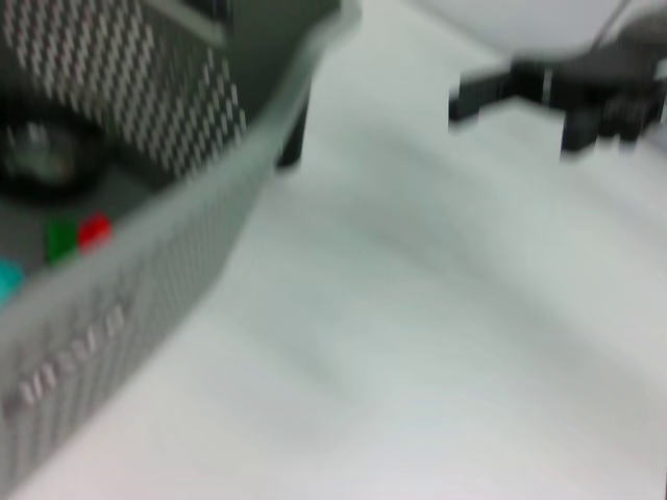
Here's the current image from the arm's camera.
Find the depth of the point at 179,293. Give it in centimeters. Looks like 29.9cm.
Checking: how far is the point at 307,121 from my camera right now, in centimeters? It's roughly 53.0cm from the lens.
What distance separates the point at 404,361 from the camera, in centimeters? The point at 404,361 sits about 39.3cm away.
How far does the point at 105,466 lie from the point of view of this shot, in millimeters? The camera is 285mm from the point at 105,466.
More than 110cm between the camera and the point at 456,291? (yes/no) no
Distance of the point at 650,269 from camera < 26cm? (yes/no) no
